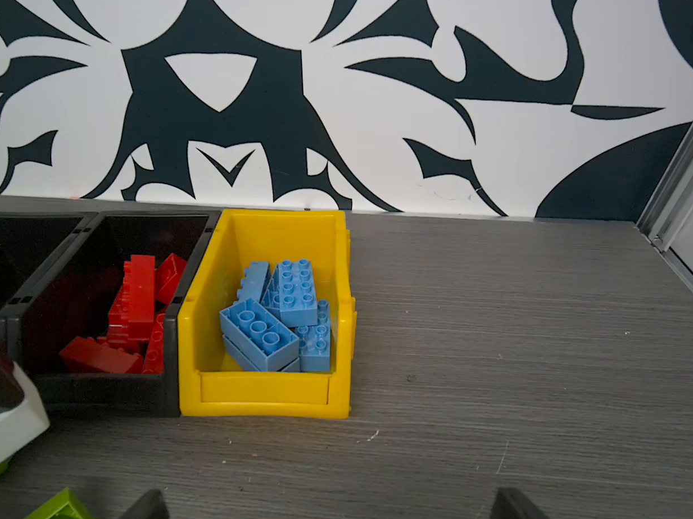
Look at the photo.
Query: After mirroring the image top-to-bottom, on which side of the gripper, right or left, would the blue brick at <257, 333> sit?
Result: left
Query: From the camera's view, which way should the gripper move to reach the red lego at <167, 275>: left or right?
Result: left
